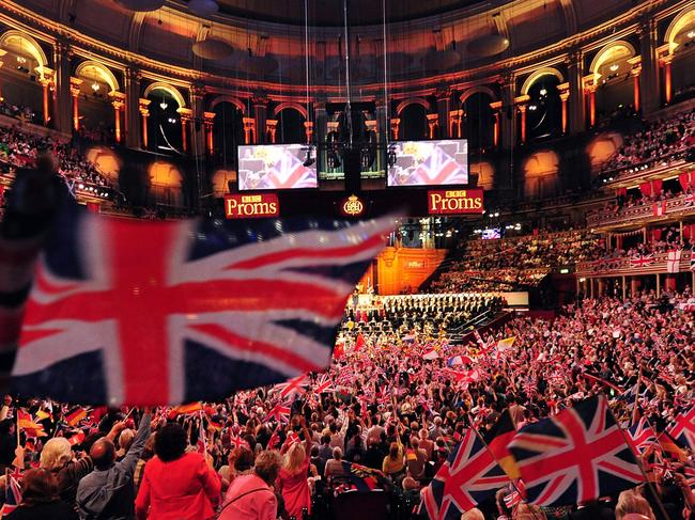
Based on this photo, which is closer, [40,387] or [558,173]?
[40,387]

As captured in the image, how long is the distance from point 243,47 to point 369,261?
140 ft

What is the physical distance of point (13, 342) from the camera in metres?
1.60

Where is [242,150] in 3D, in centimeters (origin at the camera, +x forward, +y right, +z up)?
(3100, -534, 559)

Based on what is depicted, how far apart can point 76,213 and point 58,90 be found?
36.4 m

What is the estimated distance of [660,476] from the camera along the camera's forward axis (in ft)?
20.4

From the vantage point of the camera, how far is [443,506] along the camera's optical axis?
5270mm

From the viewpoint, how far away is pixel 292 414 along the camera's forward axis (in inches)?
426

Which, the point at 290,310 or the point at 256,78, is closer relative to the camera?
the point at 290,310

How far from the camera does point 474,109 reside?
4450 centimetres

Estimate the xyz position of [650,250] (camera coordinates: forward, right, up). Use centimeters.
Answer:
(3081, 1528, 49)

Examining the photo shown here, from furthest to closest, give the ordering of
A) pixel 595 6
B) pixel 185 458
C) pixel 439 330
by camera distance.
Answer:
1. pixel 595 6
2. pixel 439 330
3. pixel 185 458

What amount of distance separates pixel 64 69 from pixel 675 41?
1375 inches

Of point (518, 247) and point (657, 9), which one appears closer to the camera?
point (657, 9)

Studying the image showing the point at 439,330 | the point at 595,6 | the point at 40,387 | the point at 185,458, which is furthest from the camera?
the point at 595,6

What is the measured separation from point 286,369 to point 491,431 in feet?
11.1

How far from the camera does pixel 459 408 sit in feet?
36.8

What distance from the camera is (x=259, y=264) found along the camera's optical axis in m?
3.52

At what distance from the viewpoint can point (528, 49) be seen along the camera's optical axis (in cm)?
4100

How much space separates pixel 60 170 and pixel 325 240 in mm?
27954

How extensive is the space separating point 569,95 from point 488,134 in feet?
21.5

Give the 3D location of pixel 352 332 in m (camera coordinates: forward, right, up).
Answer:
(30.52, 0.24, -3.63)

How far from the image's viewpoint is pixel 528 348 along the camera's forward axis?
68.1 feet
